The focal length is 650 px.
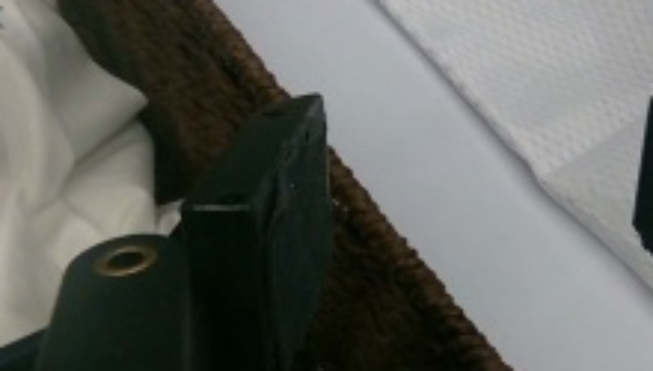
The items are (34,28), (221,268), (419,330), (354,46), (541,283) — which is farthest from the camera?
(354,46)

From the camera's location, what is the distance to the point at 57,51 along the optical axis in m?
0.222

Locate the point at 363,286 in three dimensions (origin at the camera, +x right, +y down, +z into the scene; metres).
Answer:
(0.009, 0.024, 0.153)

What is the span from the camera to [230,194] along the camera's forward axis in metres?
0.080

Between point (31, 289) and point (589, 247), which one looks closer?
point (31, 289)

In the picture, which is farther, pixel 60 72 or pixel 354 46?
pixel 354 46

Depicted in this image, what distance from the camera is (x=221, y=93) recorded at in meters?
0.181

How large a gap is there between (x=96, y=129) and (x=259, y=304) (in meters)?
0.171

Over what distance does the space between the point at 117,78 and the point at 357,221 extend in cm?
13.7

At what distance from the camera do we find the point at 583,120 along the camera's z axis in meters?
0.312

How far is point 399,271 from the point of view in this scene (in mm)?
136

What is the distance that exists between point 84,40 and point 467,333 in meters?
0.215

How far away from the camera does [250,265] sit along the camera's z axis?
7.9cm

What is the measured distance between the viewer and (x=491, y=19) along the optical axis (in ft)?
1.124

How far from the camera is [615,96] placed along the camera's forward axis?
12.67 inches

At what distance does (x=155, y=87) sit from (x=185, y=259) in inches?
6.56

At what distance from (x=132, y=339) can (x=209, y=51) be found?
118mm

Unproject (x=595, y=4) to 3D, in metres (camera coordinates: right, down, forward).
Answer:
(0.158, -0.107, 0.357)

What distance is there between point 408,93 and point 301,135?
227 mm

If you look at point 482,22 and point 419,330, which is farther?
point 482,22

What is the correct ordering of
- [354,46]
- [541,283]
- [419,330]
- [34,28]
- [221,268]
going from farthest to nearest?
[354,46]
[541,283]
[34,28]
[419,330]
[221,268]

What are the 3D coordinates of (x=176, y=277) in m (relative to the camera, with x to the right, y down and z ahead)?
(-0.016, 0.010, 0.075)

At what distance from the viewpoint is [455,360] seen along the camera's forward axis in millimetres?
132
